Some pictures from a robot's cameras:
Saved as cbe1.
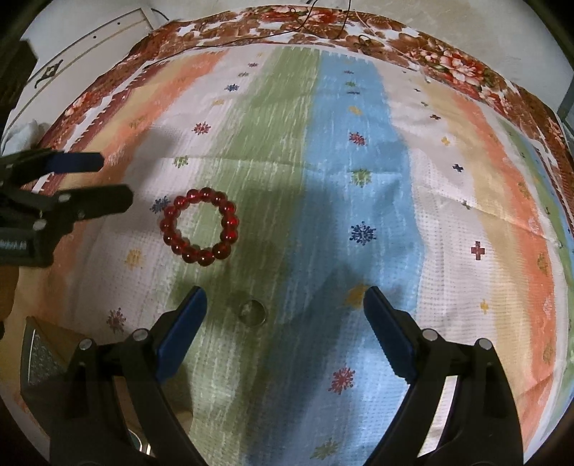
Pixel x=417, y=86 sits 328 mm from the camera.
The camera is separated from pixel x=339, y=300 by 150 mm.
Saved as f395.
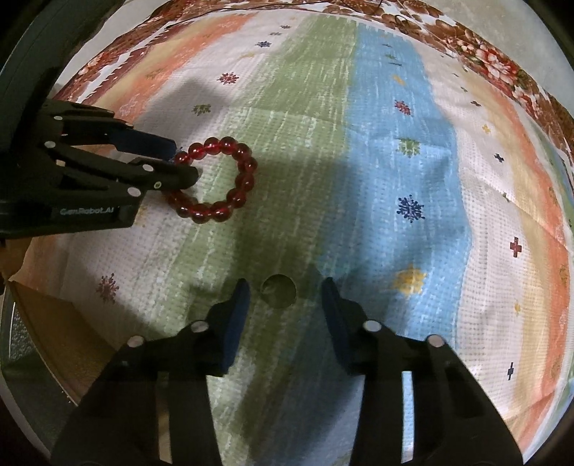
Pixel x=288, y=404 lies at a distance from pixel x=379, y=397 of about 76 mm.
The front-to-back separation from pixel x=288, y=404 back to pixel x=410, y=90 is 99 mm.
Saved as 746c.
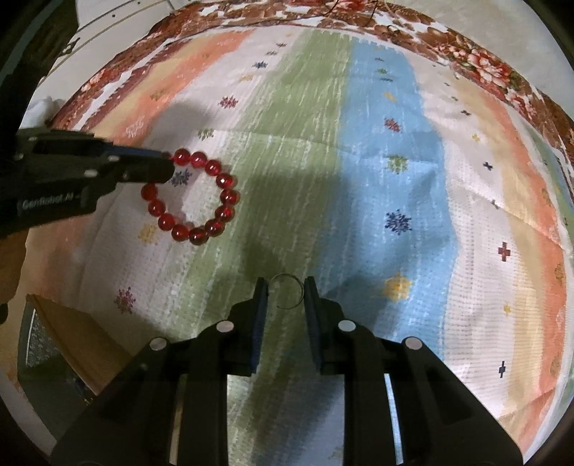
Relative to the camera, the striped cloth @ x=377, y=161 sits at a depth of 182 mm.
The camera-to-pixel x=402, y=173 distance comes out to 175 mm.
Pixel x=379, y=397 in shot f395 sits 44 mm from the camera.
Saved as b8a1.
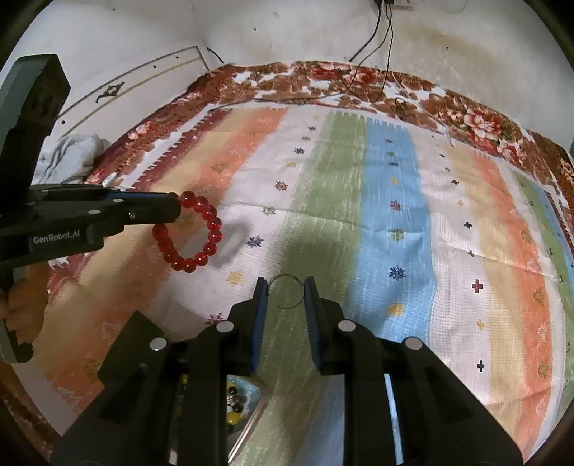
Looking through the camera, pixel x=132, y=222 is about 112 mm away.
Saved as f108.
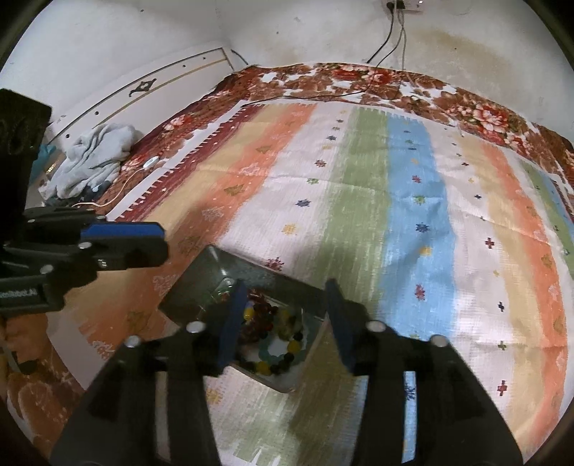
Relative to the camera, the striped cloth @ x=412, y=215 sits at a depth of 308 mm.
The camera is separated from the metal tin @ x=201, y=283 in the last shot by 225 mm.
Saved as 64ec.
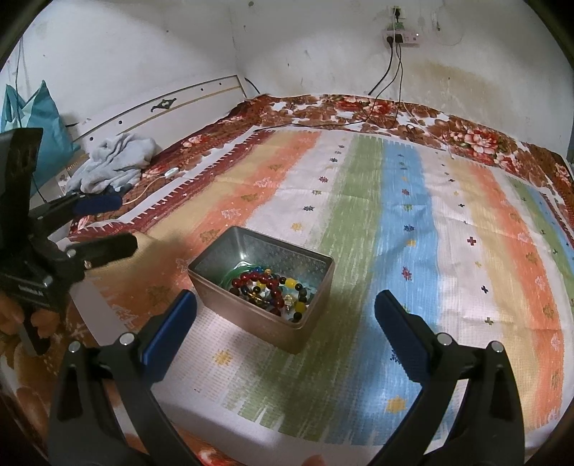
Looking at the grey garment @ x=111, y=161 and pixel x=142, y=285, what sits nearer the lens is pixel x=142, y=285.
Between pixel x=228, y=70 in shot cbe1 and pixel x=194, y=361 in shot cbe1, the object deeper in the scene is pixel x=228, y=70 in shot cbe1.
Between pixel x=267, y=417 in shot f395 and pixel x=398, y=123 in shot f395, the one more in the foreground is pixel x=267, y=417 in shot f395.
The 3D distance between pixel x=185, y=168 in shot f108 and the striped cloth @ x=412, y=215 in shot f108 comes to 484 mm.
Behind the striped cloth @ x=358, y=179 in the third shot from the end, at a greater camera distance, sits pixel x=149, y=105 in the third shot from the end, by 335 mm.
